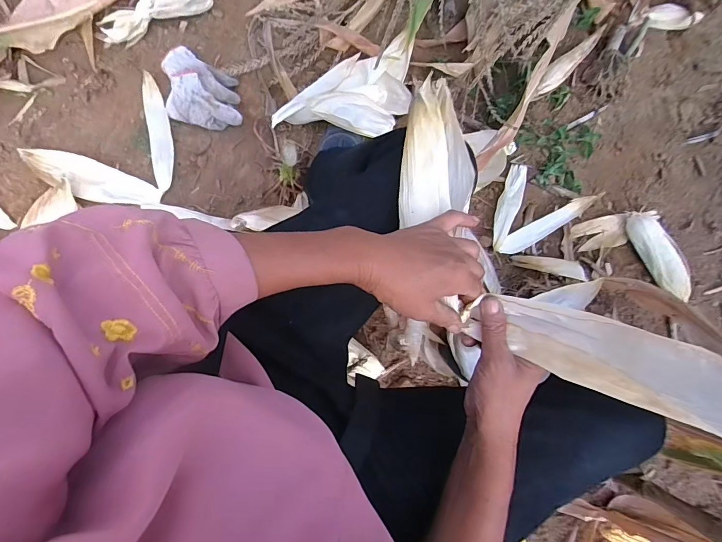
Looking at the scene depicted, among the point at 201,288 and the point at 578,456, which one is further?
the point at 578,456

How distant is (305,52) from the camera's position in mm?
797

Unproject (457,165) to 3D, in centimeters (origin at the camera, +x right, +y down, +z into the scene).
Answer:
(9.9, -10.9, 39.8)

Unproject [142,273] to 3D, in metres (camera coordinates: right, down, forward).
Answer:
(-0.121, 0.001, 0.213)

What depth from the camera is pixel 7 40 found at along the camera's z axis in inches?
26.97

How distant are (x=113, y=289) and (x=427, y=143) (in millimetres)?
287

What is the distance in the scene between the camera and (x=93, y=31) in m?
0.747

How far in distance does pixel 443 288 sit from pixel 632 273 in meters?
0.833

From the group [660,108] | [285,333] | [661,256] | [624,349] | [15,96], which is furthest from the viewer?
[660,108]

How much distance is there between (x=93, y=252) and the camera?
0.214 meters

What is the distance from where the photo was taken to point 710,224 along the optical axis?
93.6 centimetres

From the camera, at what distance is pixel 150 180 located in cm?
76.9

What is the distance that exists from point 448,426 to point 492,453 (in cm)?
7.8

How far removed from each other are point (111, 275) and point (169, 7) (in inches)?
30.39

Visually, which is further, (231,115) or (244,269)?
(231,115)

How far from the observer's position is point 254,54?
0.790 meters

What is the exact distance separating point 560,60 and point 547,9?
0.153m

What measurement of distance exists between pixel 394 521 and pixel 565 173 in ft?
2.734

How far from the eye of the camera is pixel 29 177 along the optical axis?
728mm

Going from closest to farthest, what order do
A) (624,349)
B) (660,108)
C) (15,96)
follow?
(624,349) < (15,96) < (660,108)

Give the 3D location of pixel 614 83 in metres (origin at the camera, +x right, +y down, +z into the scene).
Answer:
(0.594, -0.438, 0.906)

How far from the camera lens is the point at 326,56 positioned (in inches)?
32.76

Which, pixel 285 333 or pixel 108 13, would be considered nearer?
pixel 285 333
